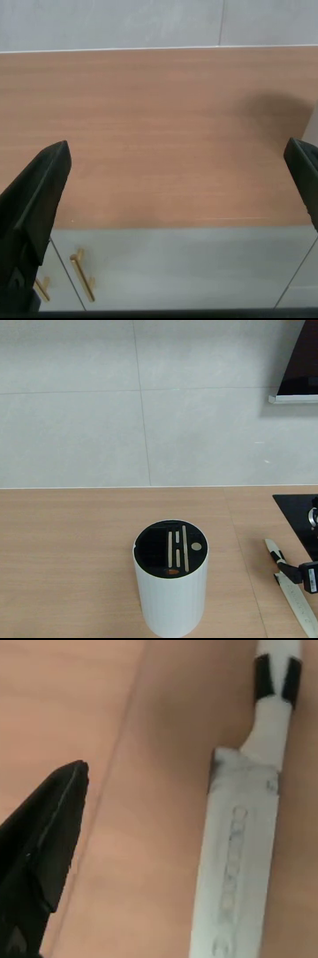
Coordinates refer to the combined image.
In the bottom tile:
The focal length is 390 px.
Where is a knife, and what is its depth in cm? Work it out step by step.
Pixel: (240, 855)
Edges: (209, 788), (277, 798)
Apparent span = √((277 - 209)² + (798 - 788)²) = 69 px
Physical span ≈ 4.6 cm
Depth = focal length · physical span / apparent span = 390 · 4.6 / 69 = 26.0 cm
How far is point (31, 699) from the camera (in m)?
0.296
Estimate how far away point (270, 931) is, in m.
0.250
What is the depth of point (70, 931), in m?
0.251
